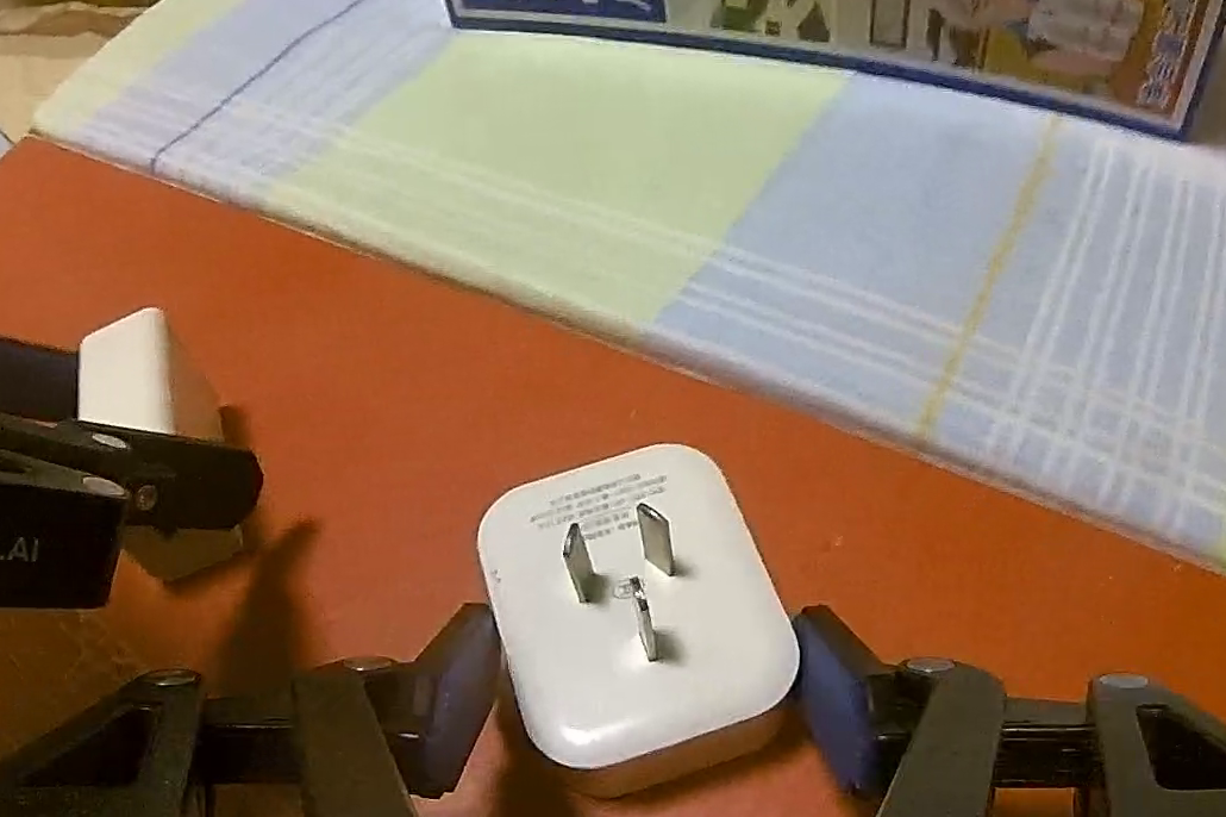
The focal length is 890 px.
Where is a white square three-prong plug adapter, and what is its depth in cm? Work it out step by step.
Position in the image: (650, 649)
Edges: (506, 660), (771, 577)
Apparent size = √((771 - 506)² + (660 - 577)²) = 278 px
Actual size ≈ 4.2 cm
Distance = focal length × actual size / apparent size = 890 × 4.2 / 278 = 13.4 cm
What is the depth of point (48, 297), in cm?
26.3
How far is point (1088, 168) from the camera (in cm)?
24.7
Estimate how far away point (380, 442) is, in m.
0.21
